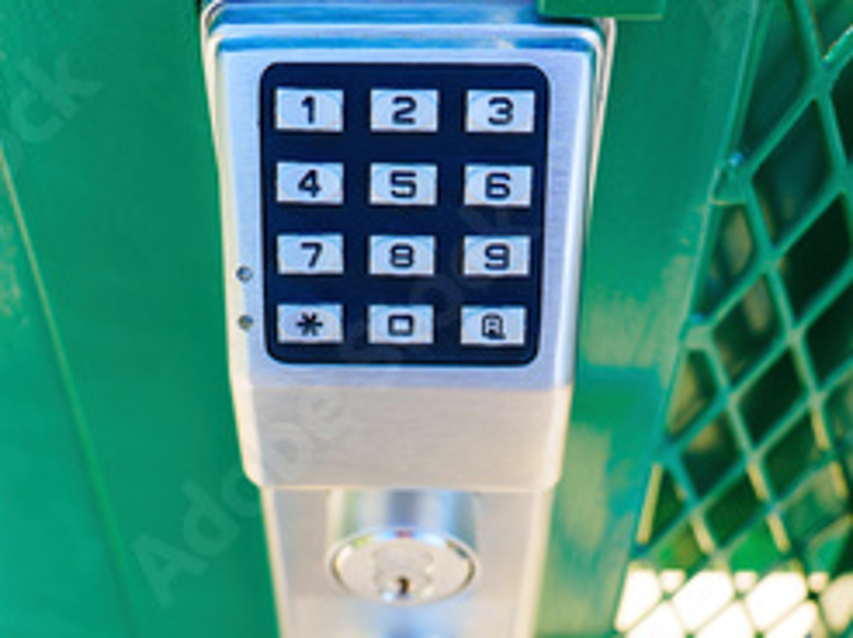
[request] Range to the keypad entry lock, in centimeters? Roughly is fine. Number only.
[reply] 42
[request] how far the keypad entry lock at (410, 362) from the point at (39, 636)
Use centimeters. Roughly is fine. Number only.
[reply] 23
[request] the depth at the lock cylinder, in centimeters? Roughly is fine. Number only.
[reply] 49
